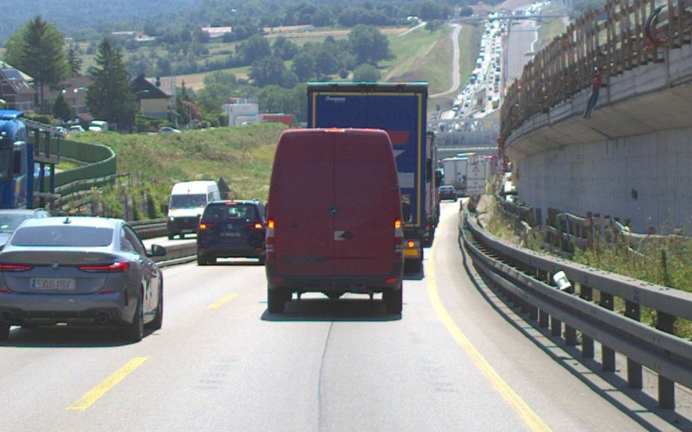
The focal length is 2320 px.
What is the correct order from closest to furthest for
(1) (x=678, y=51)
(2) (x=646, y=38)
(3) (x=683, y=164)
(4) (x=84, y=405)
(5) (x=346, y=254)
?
(4) (x=84, y=405) → (5) (x=346, y=254) → (1) (x=678, y=51) → (2) (x=646, y=38) → (3) (x=683, y=164)

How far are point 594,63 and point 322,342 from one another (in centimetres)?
3211

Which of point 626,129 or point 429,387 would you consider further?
point 626,129

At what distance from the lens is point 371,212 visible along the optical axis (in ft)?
105

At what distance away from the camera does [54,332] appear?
92.1 feet

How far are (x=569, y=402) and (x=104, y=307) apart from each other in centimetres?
788

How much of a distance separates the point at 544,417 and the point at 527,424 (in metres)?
0.58

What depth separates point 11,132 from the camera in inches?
2322

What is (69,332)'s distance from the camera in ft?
91.8

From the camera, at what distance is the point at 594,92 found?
194 feet

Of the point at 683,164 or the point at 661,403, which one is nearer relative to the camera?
the point at 661,403

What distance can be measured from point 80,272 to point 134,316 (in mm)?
778

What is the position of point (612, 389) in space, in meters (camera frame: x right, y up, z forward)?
(2.34, -1.51, 20.32)

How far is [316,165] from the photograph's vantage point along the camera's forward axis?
105 ft

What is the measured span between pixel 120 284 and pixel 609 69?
29.7m

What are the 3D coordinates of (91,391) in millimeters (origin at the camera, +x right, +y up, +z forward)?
(-2165, -1481, 19714)

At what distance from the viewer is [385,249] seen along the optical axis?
32.0 m

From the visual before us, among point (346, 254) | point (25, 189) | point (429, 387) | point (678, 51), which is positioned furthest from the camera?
point (25, 189)

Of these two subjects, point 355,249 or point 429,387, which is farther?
point 355,249

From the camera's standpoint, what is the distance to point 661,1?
43.5 meters

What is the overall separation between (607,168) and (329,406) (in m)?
53.6

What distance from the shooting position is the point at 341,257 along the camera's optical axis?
32.0 metres

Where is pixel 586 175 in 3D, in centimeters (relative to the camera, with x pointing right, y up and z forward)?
(827, 138, 7981)
